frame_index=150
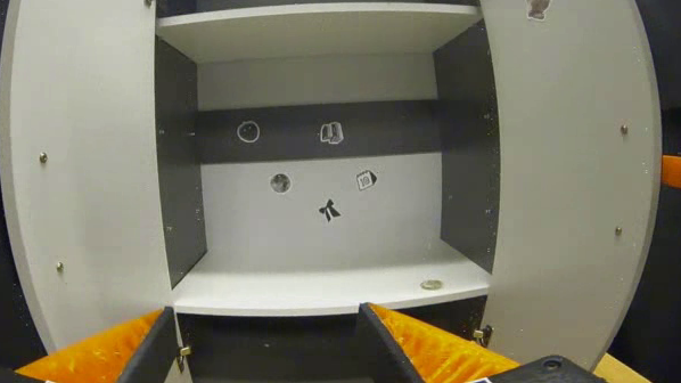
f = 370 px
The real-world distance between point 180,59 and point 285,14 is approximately 23.2 centimetres.
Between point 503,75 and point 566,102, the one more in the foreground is point 566,102.
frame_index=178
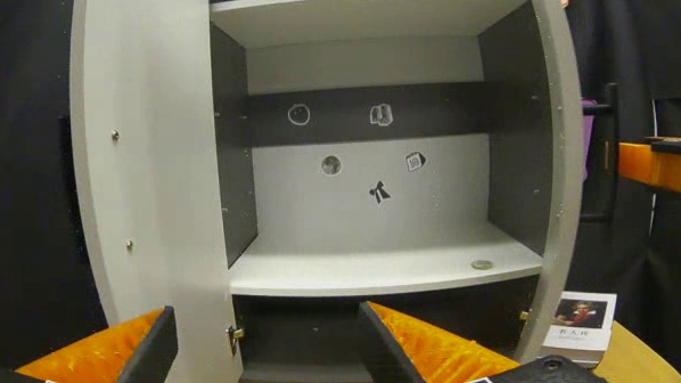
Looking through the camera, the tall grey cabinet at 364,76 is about 66.4 centimetres away.
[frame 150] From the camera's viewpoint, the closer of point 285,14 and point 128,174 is point 128,174.
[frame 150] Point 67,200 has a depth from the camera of 23.0 centimetres.
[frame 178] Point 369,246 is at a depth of 66.2 centimetres.
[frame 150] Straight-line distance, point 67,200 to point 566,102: 46.5 centimetres.
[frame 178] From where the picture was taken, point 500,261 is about 52.2 centimetres away.
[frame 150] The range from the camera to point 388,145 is 69.9 centimetres.
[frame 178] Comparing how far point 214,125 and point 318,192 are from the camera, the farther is point 318,192.
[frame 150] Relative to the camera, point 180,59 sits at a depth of 53.3 centimetres.
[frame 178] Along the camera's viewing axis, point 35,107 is 67.2 centimetres out.
